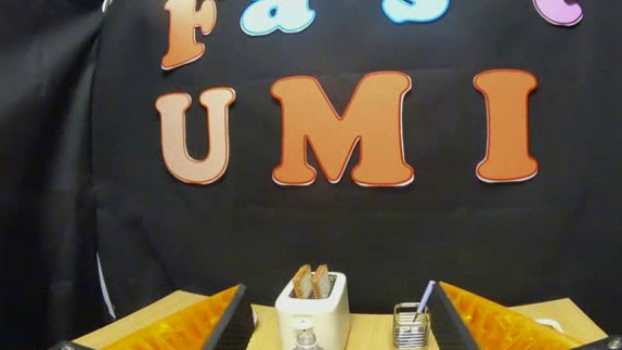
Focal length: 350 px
Q: Which object lies further away from the lens, the point at [515, 37] or the boxy white toaster at [313, 314]?
A: The point at [515, 37].
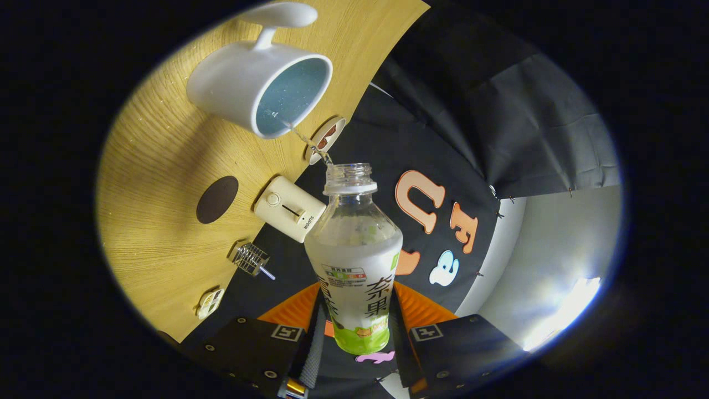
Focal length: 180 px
Q: Which object lies further away from the lens, the cream boxy appliance at [289, 208] or the dark round coaster at [217, 199]?
A: The cream boxy appliance.
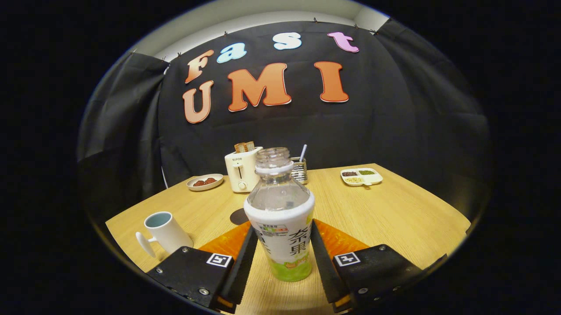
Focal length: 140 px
Q: Which object lies further away from the lens, the cream toaster at [242, 171] or the straw at [303, 152]?
A: The straw.
